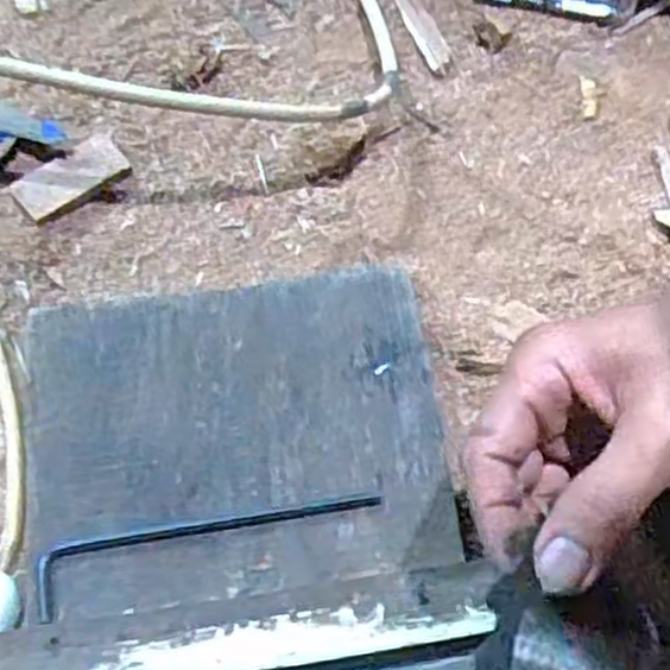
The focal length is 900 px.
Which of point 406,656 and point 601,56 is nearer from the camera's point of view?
point 406,656

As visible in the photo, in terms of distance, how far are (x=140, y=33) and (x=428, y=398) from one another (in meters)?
0.30

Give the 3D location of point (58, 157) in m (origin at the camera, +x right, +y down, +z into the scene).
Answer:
(-0.156, -0.101, 0.510)

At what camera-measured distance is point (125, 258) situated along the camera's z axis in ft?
1.65

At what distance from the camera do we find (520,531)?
0.965ft

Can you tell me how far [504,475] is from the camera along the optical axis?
301 mm

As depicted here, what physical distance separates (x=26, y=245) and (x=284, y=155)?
15.4 centimetres

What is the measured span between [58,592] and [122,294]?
0.536ft

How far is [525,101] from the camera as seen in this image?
54.8cm

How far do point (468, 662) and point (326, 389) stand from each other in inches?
5.64

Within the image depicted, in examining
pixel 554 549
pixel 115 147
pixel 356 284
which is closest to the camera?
pixel 554 549

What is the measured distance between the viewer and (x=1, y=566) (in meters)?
0.42

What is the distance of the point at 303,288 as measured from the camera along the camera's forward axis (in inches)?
17.99

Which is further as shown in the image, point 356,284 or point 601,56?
point 601,56

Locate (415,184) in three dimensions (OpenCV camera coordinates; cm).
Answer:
(4.8, -9.0, 53.5)

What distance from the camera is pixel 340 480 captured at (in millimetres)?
425

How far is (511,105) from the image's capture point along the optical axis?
1.793ft

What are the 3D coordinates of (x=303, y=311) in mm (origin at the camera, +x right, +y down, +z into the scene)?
(-16, -12, 453)

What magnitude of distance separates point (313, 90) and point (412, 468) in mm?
250

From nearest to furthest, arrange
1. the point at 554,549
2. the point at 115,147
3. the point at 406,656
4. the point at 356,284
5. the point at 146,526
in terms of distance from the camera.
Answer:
the point at 554,549, the point at 406,656, the point at 146,526, the point at 356,284, the point at 115,147

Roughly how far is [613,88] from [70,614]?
430 millimetres

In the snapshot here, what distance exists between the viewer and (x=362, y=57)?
1.820 ft

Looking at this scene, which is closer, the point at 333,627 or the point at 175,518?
the point at 333,627
